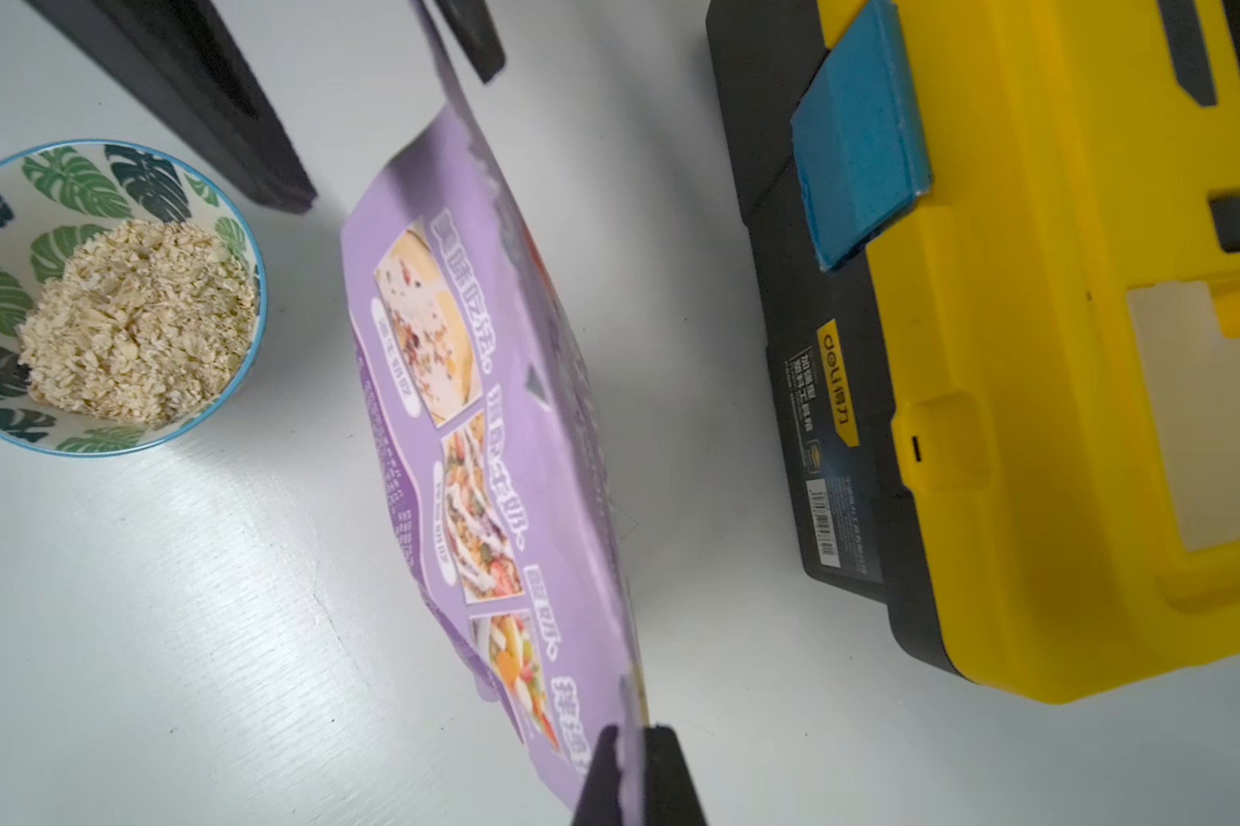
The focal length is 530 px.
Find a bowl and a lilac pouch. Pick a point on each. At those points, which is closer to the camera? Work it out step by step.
Bowl: at (59, 193), depth: about 22.4 cm
Lilac pouch: at (472, 369), depth: about 11.4 cm
Depths: 11.4 < 22.4
Closer to the camera: lilac pouch
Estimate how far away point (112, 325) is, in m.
0.222
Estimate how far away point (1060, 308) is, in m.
0.140
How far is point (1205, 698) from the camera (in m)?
0.352
